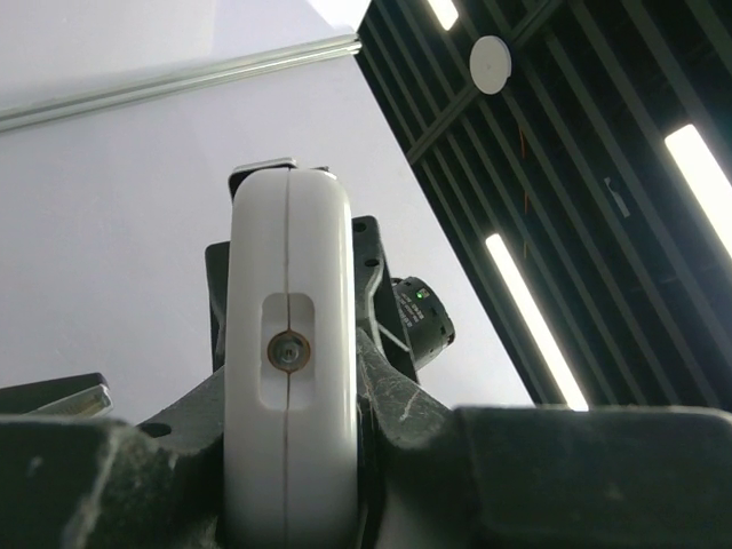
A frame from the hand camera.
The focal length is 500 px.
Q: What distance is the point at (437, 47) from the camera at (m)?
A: about 3.06 metres
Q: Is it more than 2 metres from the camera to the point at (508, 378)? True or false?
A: false
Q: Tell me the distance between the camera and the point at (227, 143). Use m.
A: about 0.98 metres
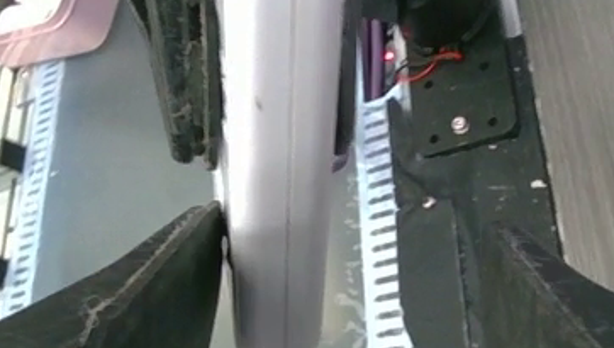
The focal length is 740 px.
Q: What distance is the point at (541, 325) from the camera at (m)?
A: about 0.09 metres
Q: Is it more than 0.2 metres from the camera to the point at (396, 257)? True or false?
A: true
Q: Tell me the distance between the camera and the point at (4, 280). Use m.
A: about 0.70 metres
